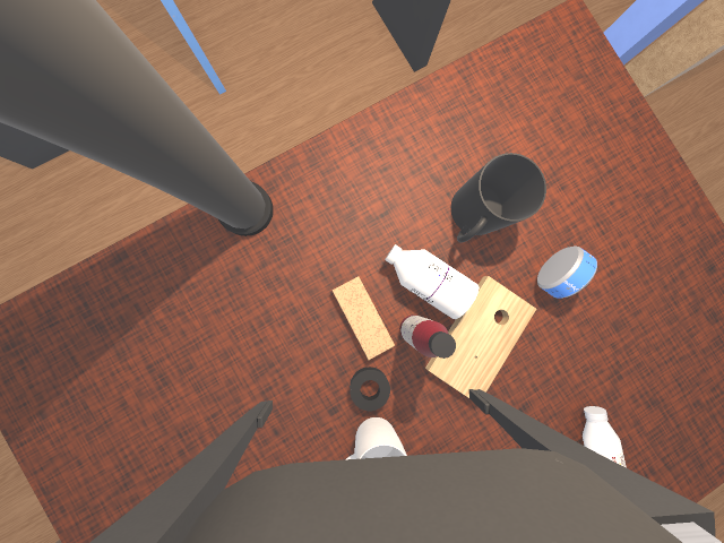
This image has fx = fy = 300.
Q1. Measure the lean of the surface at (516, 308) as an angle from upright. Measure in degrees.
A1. 90

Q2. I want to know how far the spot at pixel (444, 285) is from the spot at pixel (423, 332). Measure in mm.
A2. 94

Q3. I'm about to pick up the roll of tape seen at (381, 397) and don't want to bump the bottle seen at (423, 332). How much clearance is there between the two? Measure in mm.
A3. 65

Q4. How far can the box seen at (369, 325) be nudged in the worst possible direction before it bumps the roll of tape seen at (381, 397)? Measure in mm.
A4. 15

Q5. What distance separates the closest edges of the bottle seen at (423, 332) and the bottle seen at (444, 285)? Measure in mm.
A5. 24

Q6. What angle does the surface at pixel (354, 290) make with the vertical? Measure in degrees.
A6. 90

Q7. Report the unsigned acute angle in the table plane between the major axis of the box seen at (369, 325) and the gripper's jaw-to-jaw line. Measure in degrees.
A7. 65

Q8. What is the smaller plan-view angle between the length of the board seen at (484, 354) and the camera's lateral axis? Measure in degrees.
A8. 56

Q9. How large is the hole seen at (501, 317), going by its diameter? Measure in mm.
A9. 26

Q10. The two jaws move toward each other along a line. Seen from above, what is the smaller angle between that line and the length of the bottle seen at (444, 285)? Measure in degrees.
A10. 35

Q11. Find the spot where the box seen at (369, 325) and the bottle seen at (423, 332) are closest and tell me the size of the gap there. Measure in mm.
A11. 18

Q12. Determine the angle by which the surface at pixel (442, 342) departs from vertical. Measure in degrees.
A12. 90

